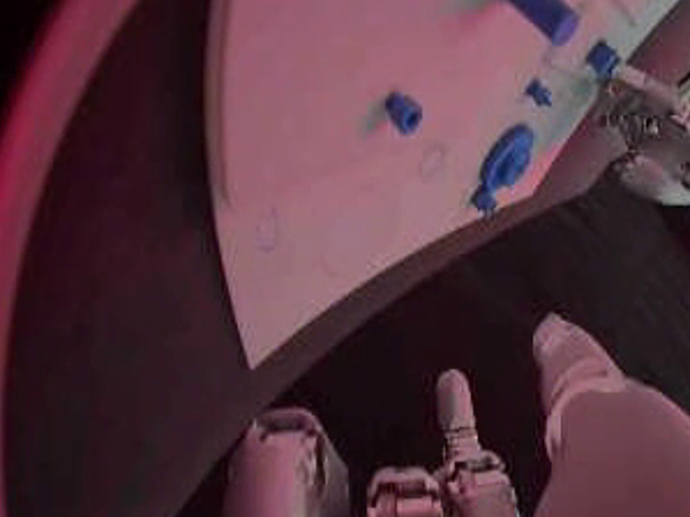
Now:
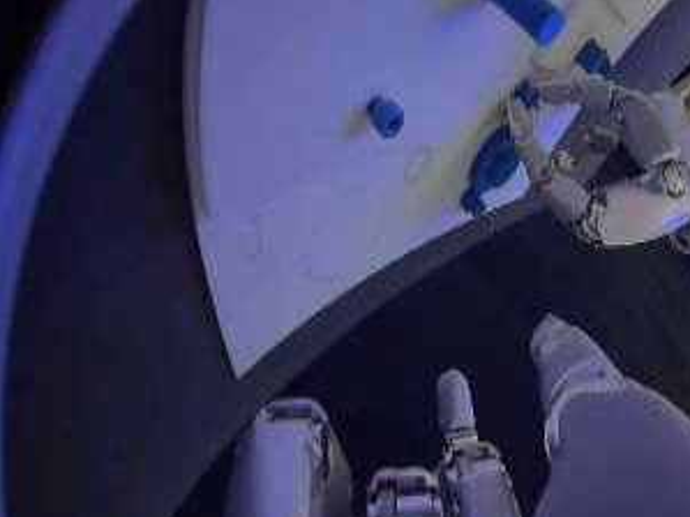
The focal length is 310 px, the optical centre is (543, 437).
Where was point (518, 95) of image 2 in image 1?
[530, 94]
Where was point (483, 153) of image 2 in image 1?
[495, 152]
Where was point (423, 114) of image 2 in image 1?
[439, 111]
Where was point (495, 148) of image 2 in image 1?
[506, 147]
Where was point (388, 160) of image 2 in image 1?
[404, 156]
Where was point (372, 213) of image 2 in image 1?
[387, 208]
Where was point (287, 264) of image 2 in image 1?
[304, 256]
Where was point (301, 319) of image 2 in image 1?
[315, 312]
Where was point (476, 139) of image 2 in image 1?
[489, 138]
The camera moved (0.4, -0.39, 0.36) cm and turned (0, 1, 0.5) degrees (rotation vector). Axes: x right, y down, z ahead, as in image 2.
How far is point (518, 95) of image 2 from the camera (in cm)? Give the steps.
Same point in image 1: (530, 94)
Lens distortion: too large to triangulate
Estimated depth ≈ 18.7 cm
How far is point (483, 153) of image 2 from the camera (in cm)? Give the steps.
Same point in image 1: (495, 152)
Lens distortion: too large to triangulate
Estimated depth ≈ 22.0 cm
